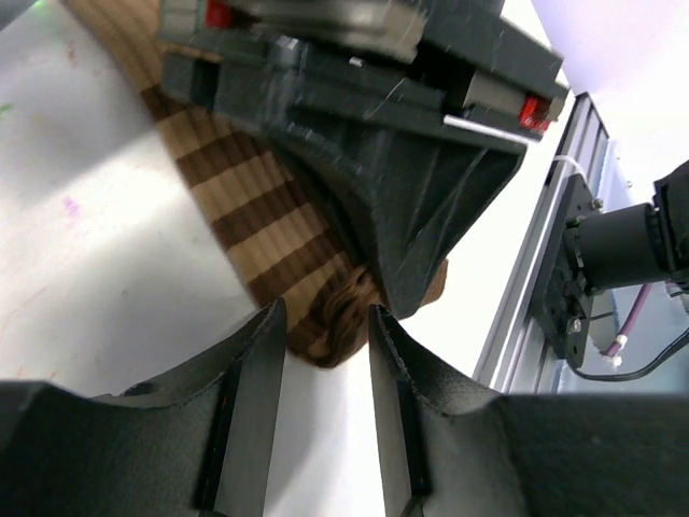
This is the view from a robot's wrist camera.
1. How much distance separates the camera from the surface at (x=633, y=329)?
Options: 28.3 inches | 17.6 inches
17.6 inches
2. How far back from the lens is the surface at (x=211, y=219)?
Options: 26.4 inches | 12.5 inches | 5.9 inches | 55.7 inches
5.9 inches
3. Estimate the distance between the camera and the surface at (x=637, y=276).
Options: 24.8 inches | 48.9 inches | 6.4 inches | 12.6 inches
12.6 inches
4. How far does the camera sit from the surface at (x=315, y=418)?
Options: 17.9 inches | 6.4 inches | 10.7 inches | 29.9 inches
6.4 inches
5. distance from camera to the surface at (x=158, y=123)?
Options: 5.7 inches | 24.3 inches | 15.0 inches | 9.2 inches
5.7 inches
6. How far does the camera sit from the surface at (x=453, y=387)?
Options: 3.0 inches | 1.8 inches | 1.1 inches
3.0 inches
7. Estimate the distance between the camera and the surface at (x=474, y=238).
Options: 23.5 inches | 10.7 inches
10.7 inches
